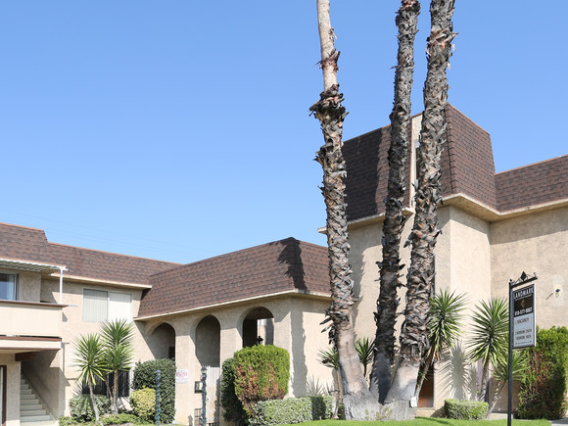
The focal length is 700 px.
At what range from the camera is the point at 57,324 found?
69.3 feet

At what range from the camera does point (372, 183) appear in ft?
76.4

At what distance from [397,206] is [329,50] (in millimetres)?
4423

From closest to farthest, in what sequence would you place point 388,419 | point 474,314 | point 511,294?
point 511,294, point 388,419, point 474,314

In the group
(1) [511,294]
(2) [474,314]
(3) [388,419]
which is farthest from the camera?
(2) [474,314]

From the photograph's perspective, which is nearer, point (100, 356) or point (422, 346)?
point (422, 346)

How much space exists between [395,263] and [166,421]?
1074 centimetres

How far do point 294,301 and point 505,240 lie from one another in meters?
7.53

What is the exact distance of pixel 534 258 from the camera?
22799 millimetres

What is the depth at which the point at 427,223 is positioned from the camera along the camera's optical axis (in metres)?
17.7

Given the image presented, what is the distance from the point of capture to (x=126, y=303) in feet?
87.1

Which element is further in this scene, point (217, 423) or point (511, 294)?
point (217, 423)

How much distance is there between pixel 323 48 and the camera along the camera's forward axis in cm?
1843

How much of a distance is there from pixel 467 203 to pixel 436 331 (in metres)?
4.37

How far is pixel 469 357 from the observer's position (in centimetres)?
2091

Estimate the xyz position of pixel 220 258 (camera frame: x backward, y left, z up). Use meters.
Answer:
(-24.70, 2.26, -1.61)

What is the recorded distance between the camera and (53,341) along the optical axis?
68.5ft

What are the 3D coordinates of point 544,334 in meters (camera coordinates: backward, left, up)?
(-19.81, -7.24, -3.40)

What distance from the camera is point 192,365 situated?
24654mm

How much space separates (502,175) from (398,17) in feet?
25.2

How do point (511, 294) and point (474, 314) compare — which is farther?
point (474, 314)

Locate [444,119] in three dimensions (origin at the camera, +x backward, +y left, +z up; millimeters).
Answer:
(-18187, -4094, 2380)

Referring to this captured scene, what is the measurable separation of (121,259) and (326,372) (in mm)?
9278
